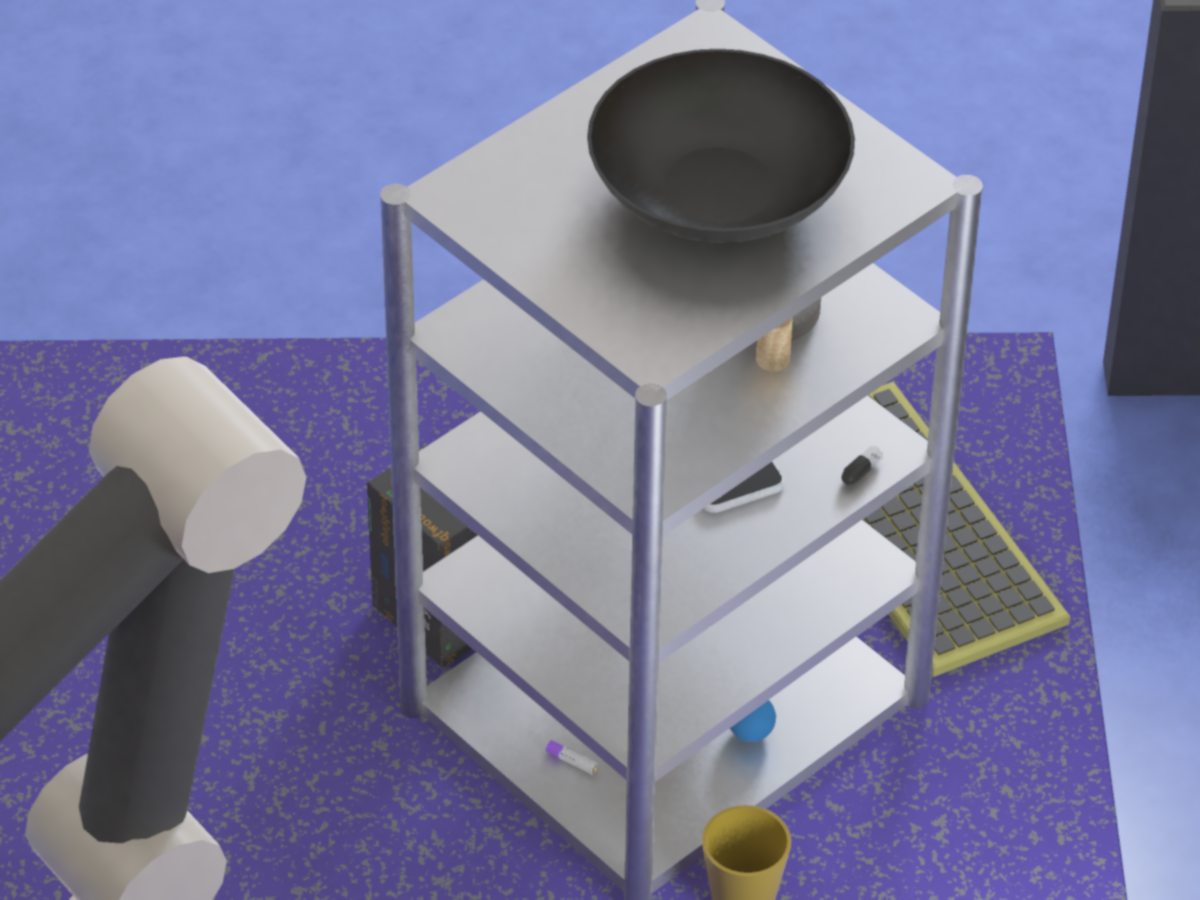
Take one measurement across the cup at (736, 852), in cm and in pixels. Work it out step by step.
Real span ≈ 6.5 cm
Edge pixels: (704, 852), (788, 852)
Span in the image = 788 − 704 = 84 px
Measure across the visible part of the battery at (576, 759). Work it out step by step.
Real span ≈ 4.5 cm
Edge pixels: (547, 745), (596, 769)
Span in the image = √((596 − 547)² + (769 − 745)²) = 55 px
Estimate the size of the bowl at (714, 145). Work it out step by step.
Real span ≈ 18.9 cm
Edge pixels: (588, 145), (854, 145)
Span in the image = 854 − 588 = 266 px
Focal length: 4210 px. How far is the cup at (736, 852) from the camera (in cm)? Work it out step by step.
Distance = focal length × real span / span in the image = 4210 × 6.5 / 84 = 325.8 cm
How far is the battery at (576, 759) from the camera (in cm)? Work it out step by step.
Distance = focal length × real span / span in the image = 4210 × 4.5 / 55 = 344.5 cm
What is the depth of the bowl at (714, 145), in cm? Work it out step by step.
Distance = focal length × real span / span in the image = 4210 × 18.9 / 266 = 299.1 cm
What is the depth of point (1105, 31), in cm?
542.4
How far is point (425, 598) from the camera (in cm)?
332.1
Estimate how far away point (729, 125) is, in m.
3.059
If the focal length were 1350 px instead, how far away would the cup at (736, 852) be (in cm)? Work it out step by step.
Distance = focal length × real span / span in the image = 1350 × 6.5 / 84 = 104.5 cm
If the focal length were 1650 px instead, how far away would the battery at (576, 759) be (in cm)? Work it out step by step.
Distance = focal length × real span / span in the image = 1650 × 4.5 / 55 = 135.0 cm
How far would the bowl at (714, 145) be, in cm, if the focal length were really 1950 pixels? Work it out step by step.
Distance = focal length × real span / span in the image = 1950 × 18.9 / 266 = 138.6 cm
